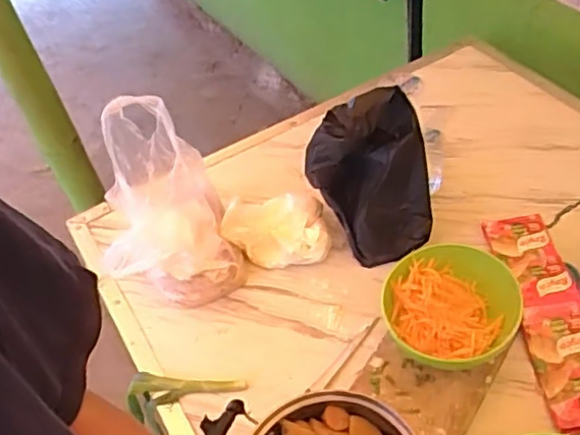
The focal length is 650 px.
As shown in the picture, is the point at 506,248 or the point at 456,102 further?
the point at 456,102

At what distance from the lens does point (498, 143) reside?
1.019m

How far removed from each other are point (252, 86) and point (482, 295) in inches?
69.57

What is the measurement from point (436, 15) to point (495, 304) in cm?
85.0

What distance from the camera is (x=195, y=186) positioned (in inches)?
34.22

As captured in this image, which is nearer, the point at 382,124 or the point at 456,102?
the point at 382,124

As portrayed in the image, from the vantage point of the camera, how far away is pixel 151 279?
34.54 inches

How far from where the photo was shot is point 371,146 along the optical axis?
2.774ft

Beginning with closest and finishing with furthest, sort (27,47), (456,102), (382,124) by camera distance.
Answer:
(382,124) < (456,102) < (27,47)

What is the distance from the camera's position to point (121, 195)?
854 mm

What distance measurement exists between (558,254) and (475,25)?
0.660 meters

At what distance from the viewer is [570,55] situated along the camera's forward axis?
3.760 feet

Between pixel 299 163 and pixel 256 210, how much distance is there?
0.128 meters

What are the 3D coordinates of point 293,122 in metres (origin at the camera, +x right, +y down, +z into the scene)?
(0.005, -0.159, 1.094)

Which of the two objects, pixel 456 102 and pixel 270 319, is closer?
pixel 270 319

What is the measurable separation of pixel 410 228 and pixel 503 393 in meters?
0.238

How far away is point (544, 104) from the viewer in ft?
3.477

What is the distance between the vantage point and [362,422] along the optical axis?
0.656 meters

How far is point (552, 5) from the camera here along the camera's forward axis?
3.713 ft

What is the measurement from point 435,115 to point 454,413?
544 mm

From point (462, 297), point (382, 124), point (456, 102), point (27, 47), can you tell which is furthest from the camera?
point (27, 47)

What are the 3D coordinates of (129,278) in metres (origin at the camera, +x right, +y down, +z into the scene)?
(-0.215, 0.083, 0.883)

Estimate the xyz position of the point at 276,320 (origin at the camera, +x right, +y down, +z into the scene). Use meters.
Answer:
(-0.017, 0.133, 0.833)
